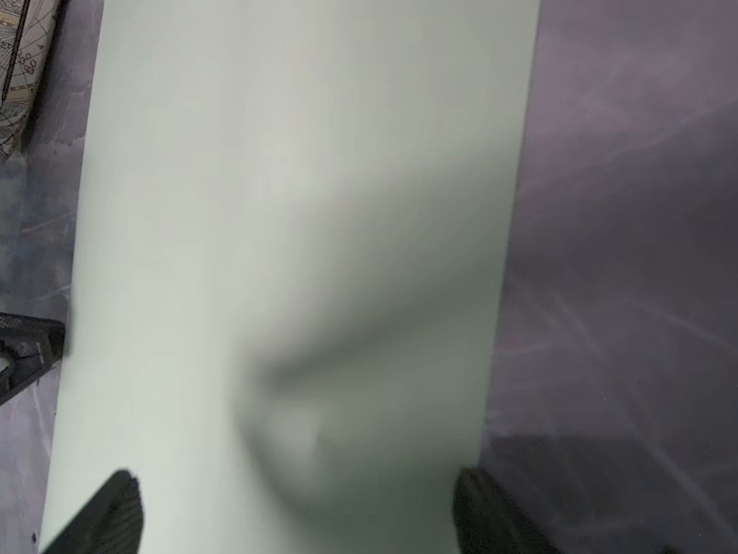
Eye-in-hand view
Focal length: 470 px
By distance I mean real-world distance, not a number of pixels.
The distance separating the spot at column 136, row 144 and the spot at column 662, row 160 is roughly 6 inches.
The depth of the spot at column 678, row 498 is 3 inches.
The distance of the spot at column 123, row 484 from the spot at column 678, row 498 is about 4 inches.
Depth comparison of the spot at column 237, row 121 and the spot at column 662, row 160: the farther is the spot at column 237, row 121.
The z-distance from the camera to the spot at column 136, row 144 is 7 inches.
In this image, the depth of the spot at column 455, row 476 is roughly 4 inches.
